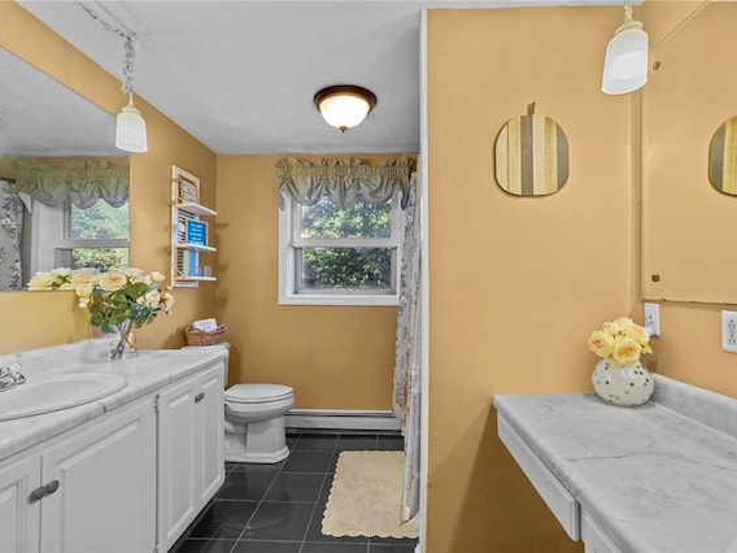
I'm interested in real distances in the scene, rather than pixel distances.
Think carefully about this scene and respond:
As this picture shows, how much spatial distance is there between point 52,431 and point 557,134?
201 cm

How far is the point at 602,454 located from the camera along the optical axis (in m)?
0.93

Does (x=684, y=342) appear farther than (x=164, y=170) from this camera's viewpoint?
No

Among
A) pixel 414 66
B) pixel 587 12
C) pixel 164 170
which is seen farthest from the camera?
pixel 164 170

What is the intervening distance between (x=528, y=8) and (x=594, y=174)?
75 centimetres

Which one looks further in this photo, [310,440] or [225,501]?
[310,440]

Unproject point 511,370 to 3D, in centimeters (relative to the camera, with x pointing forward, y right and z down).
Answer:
(145, 59, 39)

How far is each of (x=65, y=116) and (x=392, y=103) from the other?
170cm

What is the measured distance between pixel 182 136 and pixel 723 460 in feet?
10.8

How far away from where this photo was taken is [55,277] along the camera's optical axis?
173cm

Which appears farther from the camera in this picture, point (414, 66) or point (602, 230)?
point (414, 66)

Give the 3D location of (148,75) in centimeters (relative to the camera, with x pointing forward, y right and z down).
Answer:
(205, -121, -111)

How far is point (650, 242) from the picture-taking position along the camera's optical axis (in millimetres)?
1361

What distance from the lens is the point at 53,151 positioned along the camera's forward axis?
1.68 meters

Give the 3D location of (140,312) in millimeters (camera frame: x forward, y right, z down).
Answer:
(1901, -1162, 184)

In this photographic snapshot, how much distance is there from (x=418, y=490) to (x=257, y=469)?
1.35 m

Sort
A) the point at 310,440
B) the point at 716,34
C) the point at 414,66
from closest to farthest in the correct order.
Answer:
the point at 716,34, the point at 414,66, the point at 310,440

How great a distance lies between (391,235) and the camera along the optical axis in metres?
3.29

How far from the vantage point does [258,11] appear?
1.54m

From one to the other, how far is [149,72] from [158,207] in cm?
80

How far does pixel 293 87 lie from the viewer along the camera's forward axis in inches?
84.5

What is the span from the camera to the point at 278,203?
3.24 metres

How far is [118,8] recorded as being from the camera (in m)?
1.55
